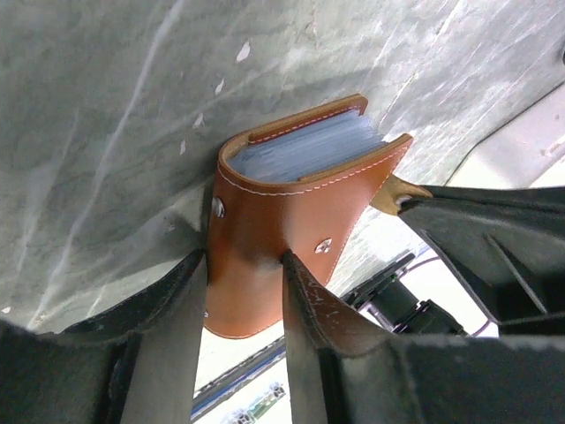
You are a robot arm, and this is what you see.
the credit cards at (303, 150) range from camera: 12.5 centimetres
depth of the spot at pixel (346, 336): 7.2 centimetres
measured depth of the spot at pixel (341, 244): 17.0 centimetres
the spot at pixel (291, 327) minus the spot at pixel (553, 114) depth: -31.3 centimetres
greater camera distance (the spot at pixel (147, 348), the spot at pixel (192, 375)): the spot at pixel (192, 375)
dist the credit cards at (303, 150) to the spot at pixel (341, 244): 6.0 centimetres
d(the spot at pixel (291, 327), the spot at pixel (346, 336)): 2.4 centimetres
